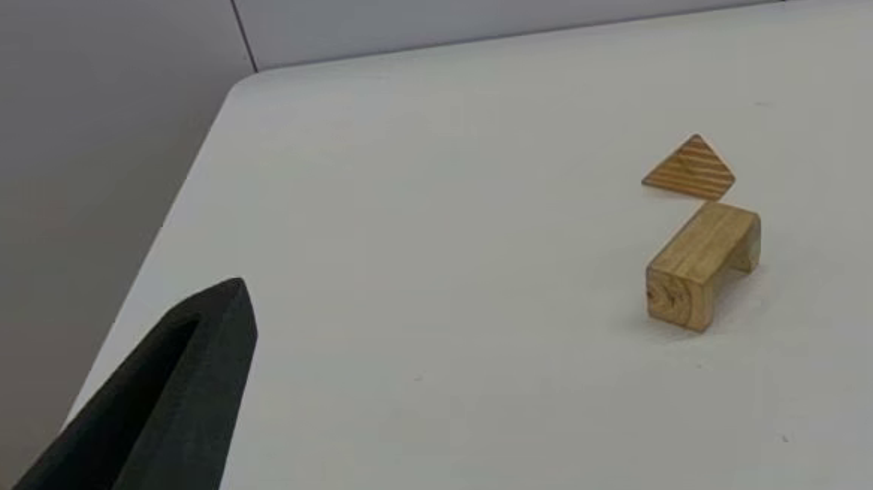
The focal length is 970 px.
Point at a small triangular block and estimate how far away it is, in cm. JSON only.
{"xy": [688, 172], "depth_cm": 54.6}
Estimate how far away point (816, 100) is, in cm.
59.3
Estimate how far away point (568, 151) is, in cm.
58.4
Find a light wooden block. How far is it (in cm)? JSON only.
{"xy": [707, 250], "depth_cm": 43.7}
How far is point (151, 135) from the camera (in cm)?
77.2
